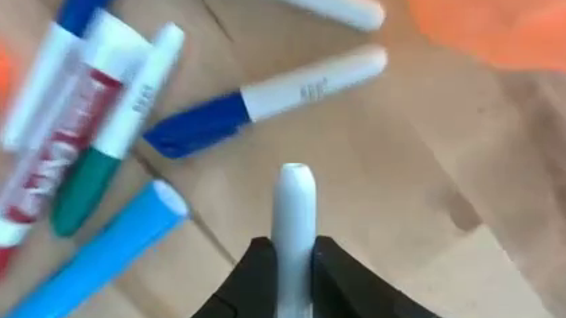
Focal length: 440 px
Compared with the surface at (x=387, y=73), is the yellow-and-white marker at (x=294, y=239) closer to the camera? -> yes
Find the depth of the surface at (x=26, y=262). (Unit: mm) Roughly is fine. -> 168 mm
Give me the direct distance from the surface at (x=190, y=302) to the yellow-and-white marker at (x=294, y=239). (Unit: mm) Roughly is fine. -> 91 mm
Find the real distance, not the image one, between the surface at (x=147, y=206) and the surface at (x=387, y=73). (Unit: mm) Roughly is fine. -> 98 mm
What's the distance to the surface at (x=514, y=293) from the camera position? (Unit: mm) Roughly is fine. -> 177 mm
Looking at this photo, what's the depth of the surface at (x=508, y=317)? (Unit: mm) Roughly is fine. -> 178 mm
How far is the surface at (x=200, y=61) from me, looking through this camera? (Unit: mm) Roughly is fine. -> 158 mm
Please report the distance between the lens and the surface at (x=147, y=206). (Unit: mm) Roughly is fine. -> 153 mm
